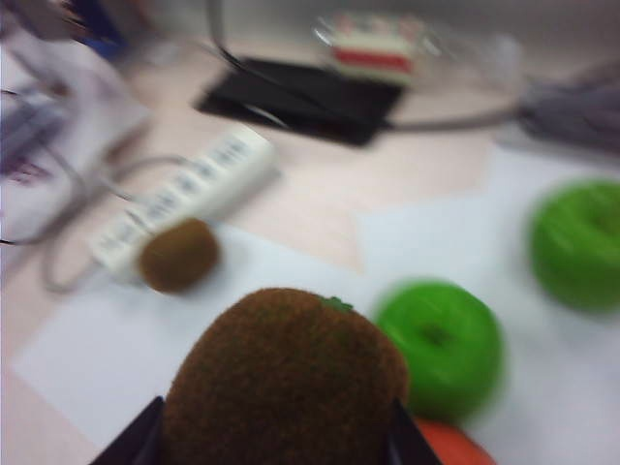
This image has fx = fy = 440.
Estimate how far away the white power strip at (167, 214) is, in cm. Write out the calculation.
Real size: about 19.1 cm
Endpoints: (103, 265), (263, 139)
Apparent size = sqrt((263 - 103)^2 + (265 - 139)^2) = 204 px
Depth = focal length * real size / apparent size = 440 * 19.1 / 204 = 41.2 cm
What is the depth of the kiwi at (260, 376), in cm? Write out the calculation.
Real size: about 4.9 cm
Endpoints: (176, 376), (407, 376)
Apparent size = 407 - 176 = 231 px
Depth = focal length * real size / apparent size = 440 * 4.9 / 231 = 9.3 cm
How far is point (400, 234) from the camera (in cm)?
37.5
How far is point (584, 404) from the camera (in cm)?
26.6
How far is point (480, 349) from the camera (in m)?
0.24
